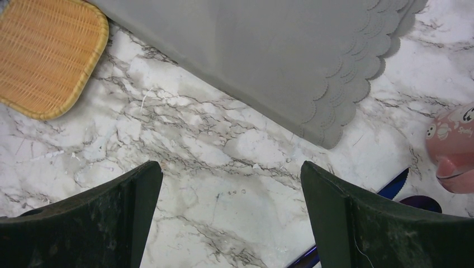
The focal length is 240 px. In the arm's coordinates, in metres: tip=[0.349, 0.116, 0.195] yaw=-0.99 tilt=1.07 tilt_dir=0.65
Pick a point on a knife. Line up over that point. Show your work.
Knife: at (311, 255)
Spot straight below the gripper: (252, 175)
Offset right in the picture ≈ 0.072 m
Offset up in the picture ≈ -0.100 m
Picture right, in the arm's axes = (cos(yaw), sin(yaw)) = (cos(-0.99), sin(-0.99)) = (0.549, -0.836)
Picture up, in the arm's axes = (-sin(yaw), cos(yaw)) = (0.836, 0.549)
Move = offset right × picture right + offset up × picture up = 0.072 × (0.549, -0.836) + (-0.100) × (0.836, 0.549) = (-0.044, -0.115) m
Target = tip + move = (0.349, 0.116) + (-0.044, -0.115) = (0.305, 0.001) m
Length of the move = √((-0.044)² + (-0.115)²) = 0.123 m
Lined up already (within 0.02 m)? 0.123 ≥ 0.02, so no
